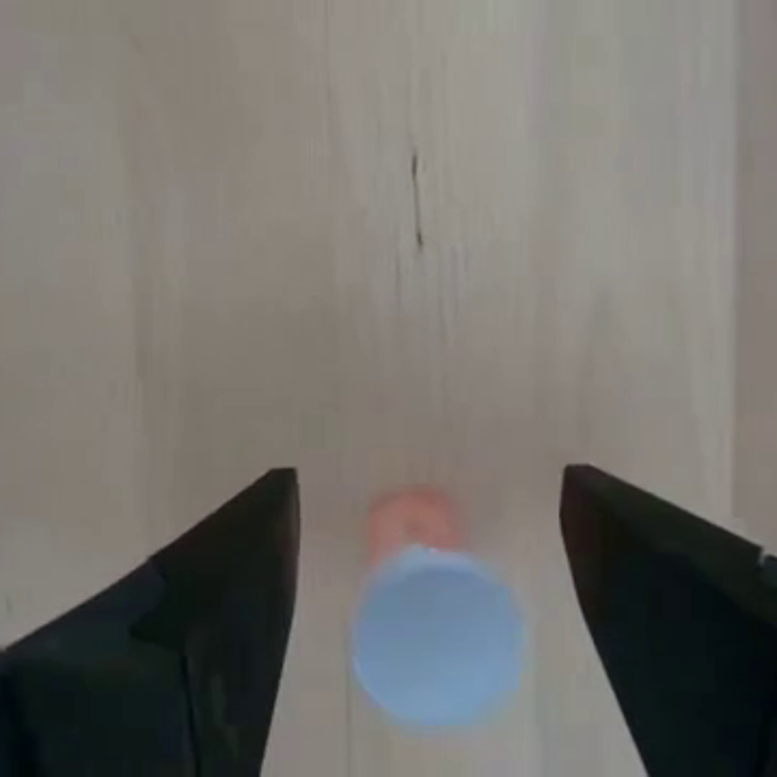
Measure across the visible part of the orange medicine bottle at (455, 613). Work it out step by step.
Real span ~ 2.5 cm
Edge pixels: (361, 599), (523, 624)
Span in pixels = sqrt((523 - 361)**2 + (624 - 599)**2) = 164 px
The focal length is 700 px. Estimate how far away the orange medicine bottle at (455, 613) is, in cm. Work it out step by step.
Depth = focal length * real span / span in pixels = 700 * 2.5 / 164 = 10.7 cm
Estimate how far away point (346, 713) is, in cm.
16.8
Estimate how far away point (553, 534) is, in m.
0.166
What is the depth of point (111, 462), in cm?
16.6
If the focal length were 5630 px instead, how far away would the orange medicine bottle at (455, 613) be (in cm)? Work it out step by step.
Depth = focal length * real span / span in pixels = 5630 * 2.5 / 164 = 85.8 cm
